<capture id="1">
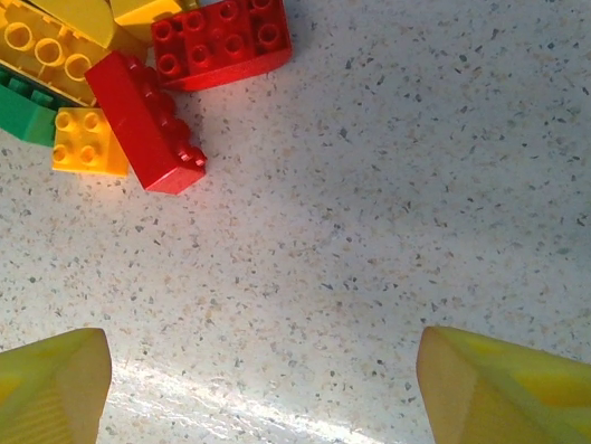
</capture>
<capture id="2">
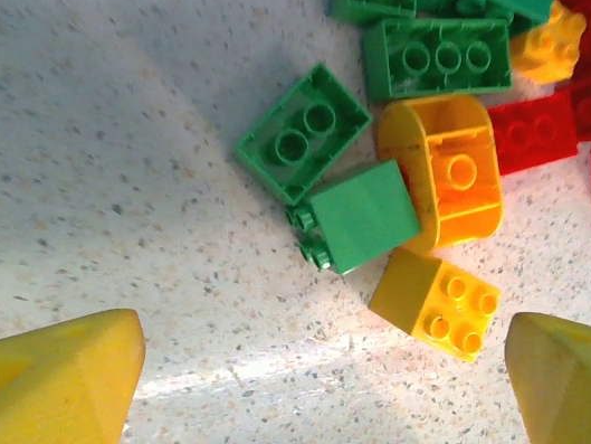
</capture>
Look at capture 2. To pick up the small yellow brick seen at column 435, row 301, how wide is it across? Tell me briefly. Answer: Just about 31 mm.
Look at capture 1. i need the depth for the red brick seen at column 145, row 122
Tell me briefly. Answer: Close to 188 mm.
